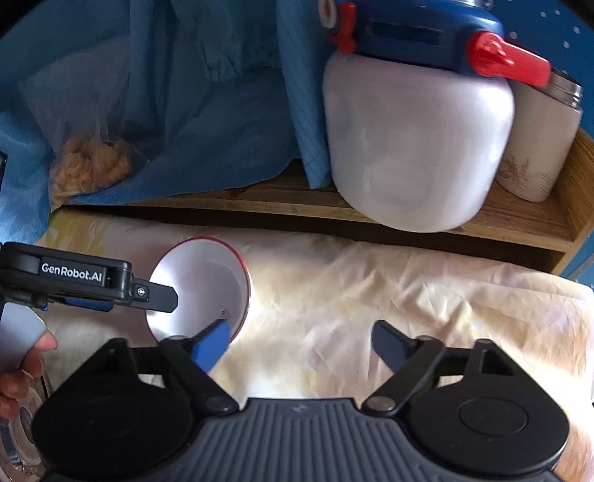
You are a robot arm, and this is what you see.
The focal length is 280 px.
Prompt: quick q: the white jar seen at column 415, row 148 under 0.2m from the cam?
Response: yes

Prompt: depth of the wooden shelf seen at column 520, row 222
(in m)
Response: 0.154

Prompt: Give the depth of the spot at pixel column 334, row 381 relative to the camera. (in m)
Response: 0.166

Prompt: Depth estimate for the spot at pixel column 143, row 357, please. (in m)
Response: 0.077

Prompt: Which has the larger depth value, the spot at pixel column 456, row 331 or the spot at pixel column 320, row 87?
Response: spot at pixel column 456, row 331

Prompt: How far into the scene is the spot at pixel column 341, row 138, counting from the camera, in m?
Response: 0.140

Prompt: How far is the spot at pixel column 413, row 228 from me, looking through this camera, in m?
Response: 0.153

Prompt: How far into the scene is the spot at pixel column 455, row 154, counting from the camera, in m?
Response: 0.108

